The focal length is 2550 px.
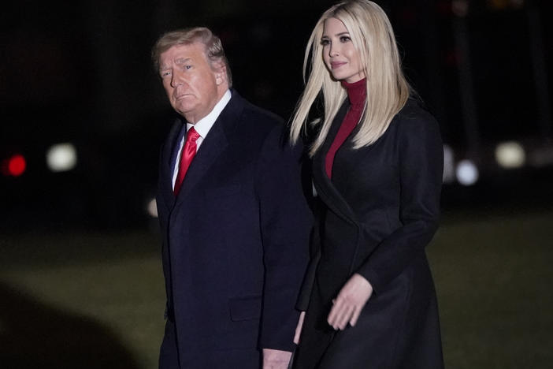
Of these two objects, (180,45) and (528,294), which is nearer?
(180,45)

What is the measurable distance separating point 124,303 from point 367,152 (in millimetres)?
13411

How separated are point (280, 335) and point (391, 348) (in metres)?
0.65

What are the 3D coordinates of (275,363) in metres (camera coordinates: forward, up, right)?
(9.20, -0.65, 0.00)

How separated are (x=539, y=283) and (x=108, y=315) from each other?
365 centimetres

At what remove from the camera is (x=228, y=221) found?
9.35m

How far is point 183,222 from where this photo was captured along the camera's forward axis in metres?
9.41

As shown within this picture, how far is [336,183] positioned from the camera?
8812 millimetres

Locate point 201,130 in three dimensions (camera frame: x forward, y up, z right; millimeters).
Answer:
(9758, 206, -288)

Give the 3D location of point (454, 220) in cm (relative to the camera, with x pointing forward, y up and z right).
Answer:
(3284, -46, 230)

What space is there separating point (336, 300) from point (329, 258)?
0.48m

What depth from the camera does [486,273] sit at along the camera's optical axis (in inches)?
910

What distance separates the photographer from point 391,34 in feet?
28.9

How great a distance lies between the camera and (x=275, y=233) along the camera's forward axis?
30.4 feet

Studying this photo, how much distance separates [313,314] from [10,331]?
11.2 metres

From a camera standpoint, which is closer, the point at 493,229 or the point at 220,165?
the point at 220,165

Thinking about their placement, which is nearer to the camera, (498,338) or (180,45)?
(180,45)

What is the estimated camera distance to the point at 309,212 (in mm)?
9508

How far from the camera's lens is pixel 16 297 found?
23703 mm

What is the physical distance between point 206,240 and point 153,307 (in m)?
11.9

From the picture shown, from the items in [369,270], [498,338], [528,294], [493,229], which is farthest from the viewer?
[493,229]

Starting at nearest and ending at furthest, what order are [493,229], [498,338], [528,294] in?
[498,338] → [528,294] → [493,229]

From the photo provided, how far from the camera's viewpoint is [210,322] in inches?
373
